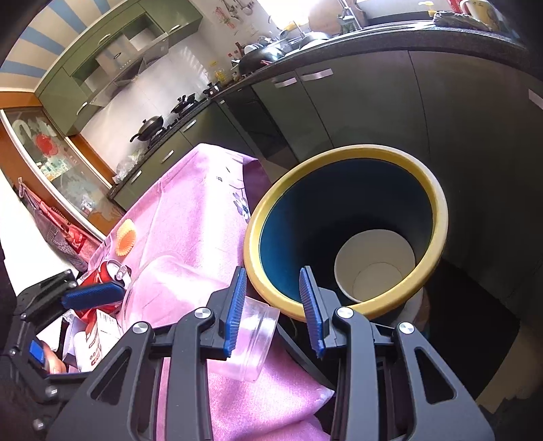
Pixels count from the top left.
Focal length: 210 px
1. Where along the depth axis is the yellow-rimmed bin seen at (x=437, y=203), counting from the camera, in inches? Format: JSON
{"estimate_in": 5.7}
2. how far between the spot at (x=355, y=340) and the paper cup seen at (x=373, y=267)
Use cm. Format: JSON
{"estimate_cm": 25.8}
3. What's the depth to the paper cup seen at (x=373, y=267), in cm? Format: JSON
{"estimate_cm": 28.5}
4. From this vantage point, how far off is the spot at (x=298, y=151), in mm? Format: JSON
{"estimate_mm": 1046}
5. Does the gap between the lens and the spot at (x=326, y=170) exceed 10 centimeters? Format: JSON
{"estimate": true}
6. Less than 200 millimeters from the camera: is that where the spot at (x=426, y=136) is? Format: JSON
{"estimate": false}
